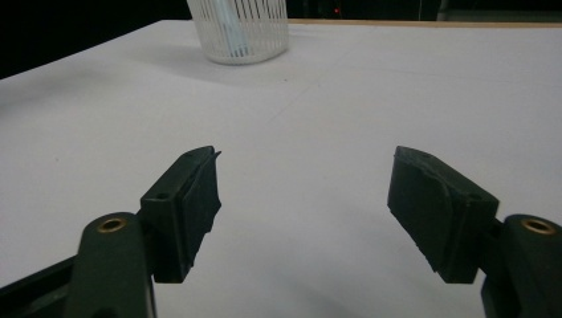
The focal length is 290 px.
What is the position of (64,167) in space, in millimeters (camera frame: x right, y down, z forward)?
(-186, 8, 245)

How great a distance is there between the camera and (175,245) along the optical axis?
0.233 feet

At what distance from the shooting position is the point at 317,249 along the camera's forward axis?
151mm

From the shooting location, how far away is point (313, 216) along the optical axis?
0.168m

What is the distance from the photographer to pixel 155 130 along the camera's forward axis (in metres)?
0.273

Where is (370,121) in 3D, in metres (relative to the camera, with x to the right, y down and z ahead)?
(0.073, -0.031, 0.235)

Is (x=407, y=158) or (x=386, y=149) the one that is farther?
(x=386, y=149)

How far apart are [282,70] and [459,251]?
0.300 m

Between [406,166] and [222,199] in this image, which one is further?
[222,199]

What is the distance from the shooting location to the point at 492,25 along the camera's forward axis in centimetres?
39.5

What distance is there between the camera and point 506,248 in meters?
0.062

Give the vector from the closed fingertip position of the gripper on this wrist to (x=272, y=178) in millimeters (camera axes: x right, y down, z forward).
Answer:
(-14, 7, 86)

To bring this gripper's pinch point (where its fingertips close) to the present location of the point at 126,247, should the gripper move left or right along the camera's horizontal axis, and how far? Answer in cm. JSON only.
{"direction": "left", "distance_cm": 4.1}

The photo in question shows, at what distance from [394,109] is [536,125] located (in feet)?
0.313

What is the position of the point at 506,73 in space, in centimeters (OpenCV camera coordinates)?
(20.8, -7.8, 26.2)

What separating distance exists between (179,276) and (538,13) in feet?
5.830

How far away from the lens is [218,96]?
31.2 centimetres

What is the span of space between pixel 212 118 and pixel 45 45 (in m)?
0.659

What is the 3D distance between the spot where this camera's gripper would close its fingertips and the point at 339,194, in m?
0.074

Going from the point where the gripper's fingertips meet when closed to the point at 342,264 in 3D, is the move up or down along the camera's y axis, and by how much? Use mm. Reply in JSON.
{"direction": "down", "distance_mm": 46}

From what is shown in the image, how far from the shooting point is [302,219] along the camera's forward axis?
0.168 metres

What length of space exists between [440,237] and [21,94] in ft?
1.754

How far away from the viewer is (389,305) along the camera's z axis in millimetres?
126

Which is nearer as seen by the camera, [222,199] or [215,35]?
[222,199]

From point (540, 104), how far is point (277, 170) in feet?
0.680

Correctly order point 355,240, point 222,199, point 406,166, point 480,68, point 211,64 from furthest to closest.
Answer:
point 211,64 → point 480,68 → point 222,199 → point 355,240 → point 406,166

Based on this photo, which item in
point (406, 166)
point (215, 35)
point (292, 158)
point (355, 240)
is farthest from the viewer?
point (215, 35)
